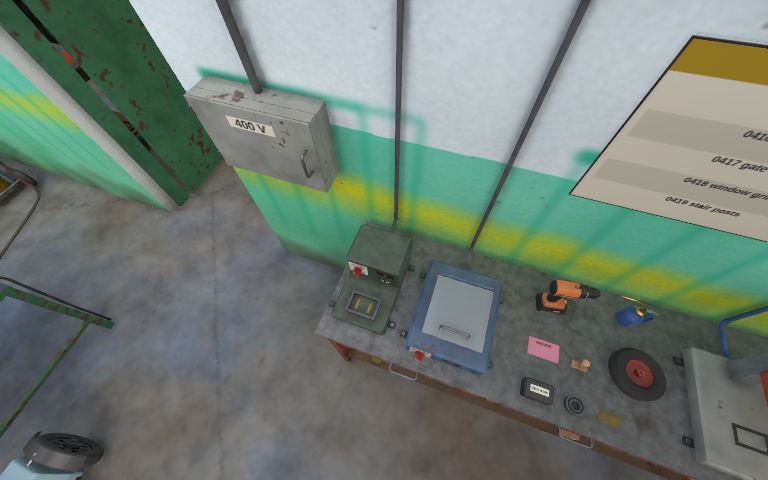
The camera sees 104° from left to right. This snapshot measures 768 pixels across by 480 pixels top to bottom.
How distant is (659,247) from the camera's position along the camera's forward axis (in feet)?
3.669

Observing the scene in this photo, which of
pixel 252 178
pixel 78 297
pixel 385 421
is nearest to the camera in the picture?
pixel 252 178

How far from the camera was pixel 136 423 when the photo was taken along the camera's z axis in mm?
1947

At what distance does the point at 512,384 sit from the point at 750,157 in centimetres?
101.8

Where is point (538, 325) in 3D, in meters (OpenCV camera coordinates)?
(0.697, 0.386, 1.370)

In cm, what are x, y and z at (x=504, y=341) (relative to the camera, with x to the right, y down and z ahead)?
(53.1, 44.7, 133.8)

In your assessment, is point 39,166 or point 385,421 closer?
point 385,421

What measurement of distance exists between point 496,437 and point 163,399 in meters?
2.164

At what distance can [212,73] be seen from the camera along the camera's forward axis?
117.3 cm

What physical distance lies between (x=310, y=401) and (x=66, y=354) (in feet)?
5.960

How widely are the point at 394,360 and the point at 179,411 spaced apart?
5.386 ft

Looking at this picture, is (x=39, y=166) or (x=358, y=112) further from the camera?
(x=39, y=166)

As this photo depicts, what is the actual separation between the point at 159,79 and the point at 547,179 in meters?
2.778

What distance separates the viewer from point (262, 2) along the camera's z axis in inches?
34.50

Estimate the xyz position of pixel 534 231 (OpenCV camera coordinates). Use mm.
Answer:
(635, -36, 1282)

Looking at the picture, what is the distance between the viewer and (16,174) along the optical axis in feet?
9.264

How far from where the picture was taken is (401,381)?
6.688ft

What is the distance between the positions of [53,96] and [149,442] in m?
2.178

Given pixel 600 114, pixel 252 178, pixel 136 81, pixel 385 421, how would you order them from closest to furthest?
pixel 600 114, pixel 252 178, pixel 385 421, pixel 136 81

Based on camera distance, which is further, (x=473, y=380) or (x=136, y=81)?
(x=136, y=81)

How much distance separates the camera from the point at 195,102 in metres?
1.136

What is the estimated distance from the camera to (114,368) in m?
2.120

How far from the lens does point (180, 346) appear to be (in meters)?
2.186
